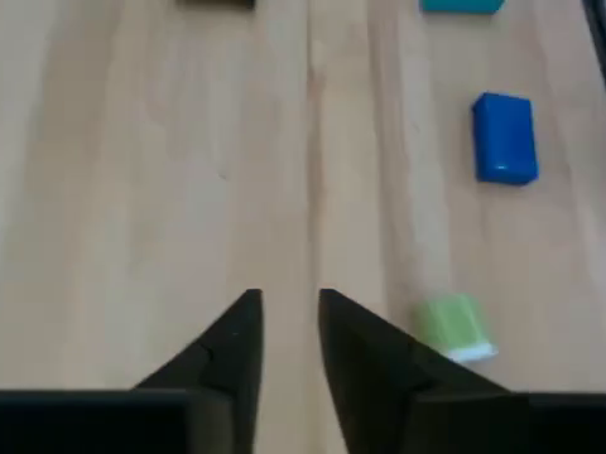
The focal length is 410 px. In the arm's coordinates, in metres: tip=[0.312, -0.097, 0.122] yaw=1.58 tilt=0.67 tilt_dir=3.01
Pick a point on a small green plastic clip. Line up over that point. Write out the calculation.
Small green plastic clip: at (455, 323)
Where the gripper would land: (243, 335)
Gap right in the image ~ 0.110 m
Gap up in the image ~ 0.005 m
Image right, in the arm's axes = (cos(yaw), sin(yaw)) = (cos(1.58), sin(1.58)) = (-0.009, 1.000)
Image up, in the arm's axes = (-sin(yaw), cos(yaw)) = (-1.000, -0.009)
Move = gap right * image right + gap up * image up = 0.110 * (-0.009, 1.000) + 0.005 * (-1.000, -0.009) = (-0.006, 0.110) m
Target = tip + move = (0.312, -0.097) + (-0.006, 0.110) = (0.306, 0.013) m
Distance to move = sqrt((-0.006)**2 + 0.110**2) = 0.110 m
Lined up to begin with (within 0.02 m)? 0.110 >= 0.02, so no
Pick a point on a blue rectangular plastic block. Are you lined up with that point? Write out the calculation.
Blue rectangular plastic block: at (505, 136)
Where the gripper would land: (243, 335)
Gap right in the image ~ 0.169 m
Gap up in the image ~ 0.124 m
Image right, in the arm's axes = (cos(yaw), sin(yaw)) = (cos(1.58), sin(1.58)) = (-0.009, 1.000)
Image up, in the arm's axes = (-sin(yaw), cos(yaw)) = (-1.000, -0.009)
Move = gap right * image right + gap up * image up = 0.169 * (-0.009, 1.000) + 0.124 * (-1.000, -0.009) = (-0.126, 0.168) m
Target = tip + move = (0.312, -0.097) + (-0.126, 0.168) = (0.186, 0.071) m
Distance to move = sqrt((-0.126)**2 + 0.168**2) = 0.210 m
Lined up (within 0.02 m)? 0.210 >= 0.02, so no
